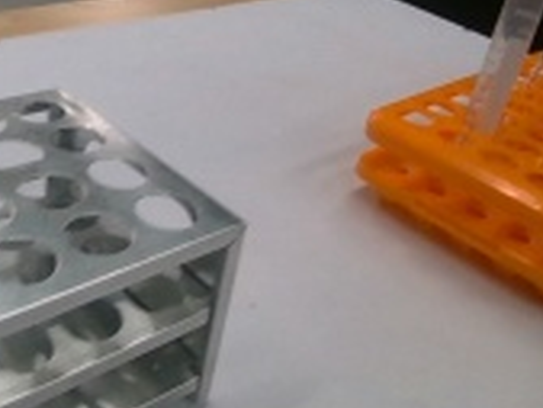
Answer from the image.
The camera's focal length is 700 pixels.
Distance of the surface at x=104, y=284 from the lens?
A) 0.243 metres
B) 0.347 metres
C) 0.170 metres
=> C
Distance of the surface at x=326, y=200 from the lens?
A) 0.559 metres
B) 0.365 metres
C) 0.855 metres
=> B
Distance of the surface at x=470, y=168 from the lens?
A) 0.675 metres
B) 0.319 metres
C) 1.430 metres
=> B
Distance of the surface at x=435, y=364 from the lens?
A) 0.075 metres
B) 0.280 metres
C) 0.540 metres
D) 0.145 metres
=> B
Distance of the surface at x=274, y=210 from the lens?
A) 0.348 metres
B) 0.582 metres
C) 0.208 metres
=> A
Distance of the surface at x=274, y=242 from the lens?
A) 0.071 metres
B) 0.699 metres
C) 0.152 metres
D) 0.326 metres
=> D
